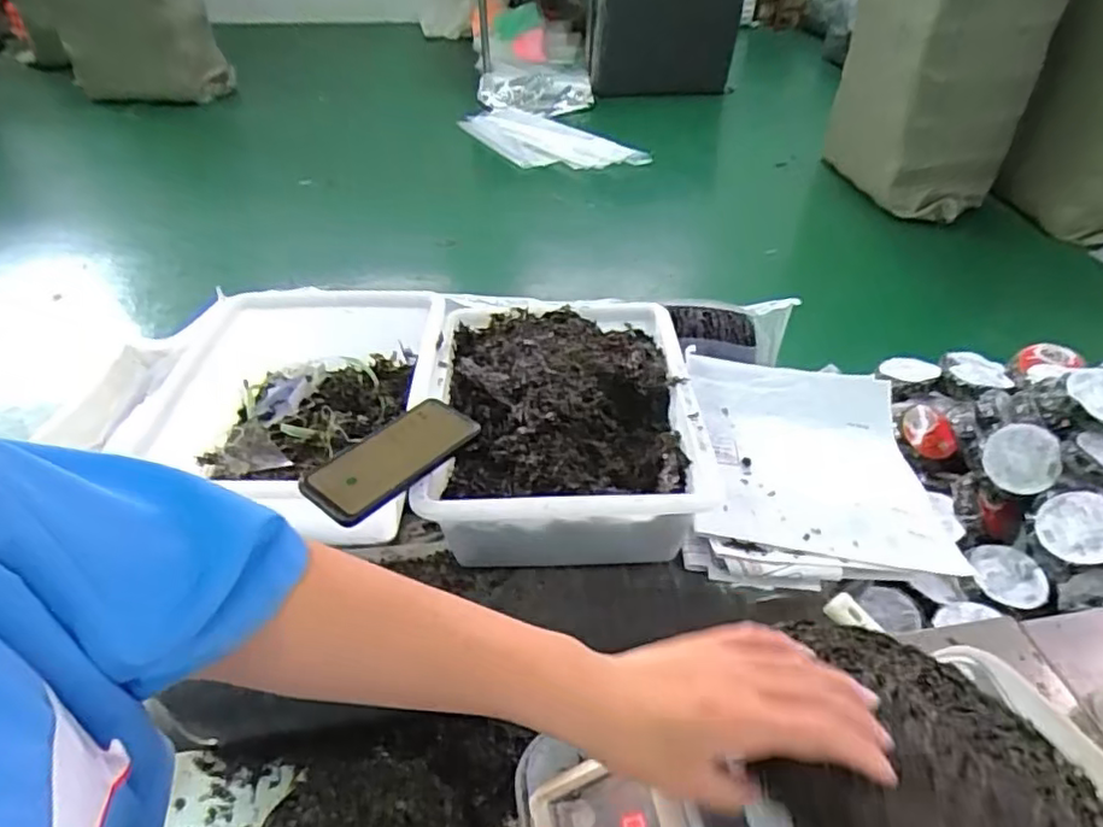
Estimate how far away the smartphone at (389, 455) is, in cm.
62.7
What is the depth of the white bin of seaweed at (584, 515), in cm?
75.4
